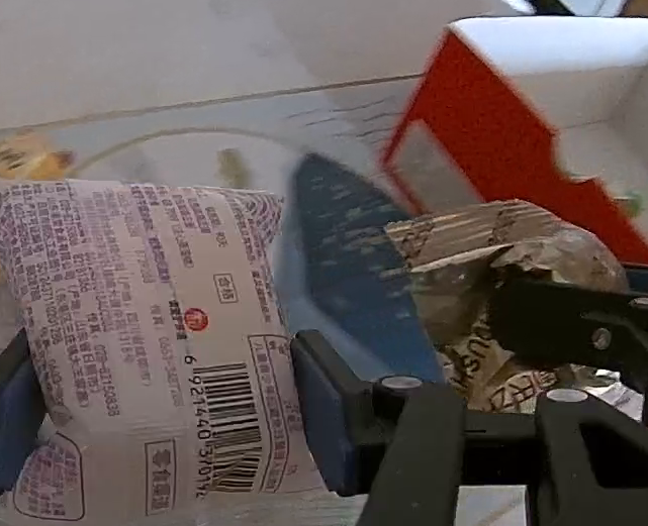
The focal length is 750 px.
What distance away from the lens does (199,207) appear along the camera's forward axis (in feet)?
0.462

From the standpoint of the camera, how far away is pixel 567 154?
56.7 centimetres

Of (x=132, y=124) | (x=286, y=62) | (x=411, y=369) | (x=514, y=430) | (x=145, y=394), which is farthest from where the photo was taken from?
(x=286, y=62)

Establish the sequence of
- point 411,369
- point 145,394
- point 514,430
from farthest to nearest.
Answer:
1. point 411,369
2. point 145,394
3. point 514,430

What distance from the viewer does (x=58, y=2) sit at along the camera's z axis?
46.9cm

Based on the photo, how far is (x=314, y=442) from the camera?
0.121m

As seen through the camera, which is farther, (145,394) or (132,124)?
(132,124)

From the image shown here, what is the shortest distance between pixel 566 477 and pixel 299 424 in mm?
63

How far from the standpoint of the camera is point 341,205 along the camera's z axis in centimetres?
44.3

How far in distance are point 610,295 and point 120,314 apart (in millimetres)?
105

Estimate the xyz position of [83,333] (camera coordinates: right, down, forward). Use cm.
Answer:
(-4.0, 1.3, 12.3)

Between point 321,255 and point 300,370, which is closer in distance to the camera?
point 300,370

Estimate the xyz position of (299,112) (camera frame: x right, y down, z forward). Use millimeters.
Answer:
(-15, -97, 484)

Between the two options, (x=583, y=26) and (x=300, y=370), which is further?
(x=583, y=26)

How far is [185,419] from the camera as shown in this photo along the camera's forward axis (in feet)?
0.416

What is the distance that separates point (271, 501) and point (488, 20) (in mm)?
355

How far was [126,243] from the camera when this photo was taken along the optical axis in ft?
0.431

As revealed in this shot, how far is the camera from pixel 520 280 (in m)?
0.183

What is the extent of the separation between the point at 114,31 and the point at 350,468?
1.425ft

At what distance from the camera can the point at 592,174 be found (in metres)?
0.568

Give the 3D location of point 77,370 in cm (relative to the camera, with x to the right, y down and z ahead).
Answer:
(-4.1, 1.9, 12.1)

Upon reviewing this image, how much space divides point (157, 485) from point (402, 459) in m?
0.056

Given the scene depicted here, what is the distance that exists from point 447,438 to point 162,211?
0.072m
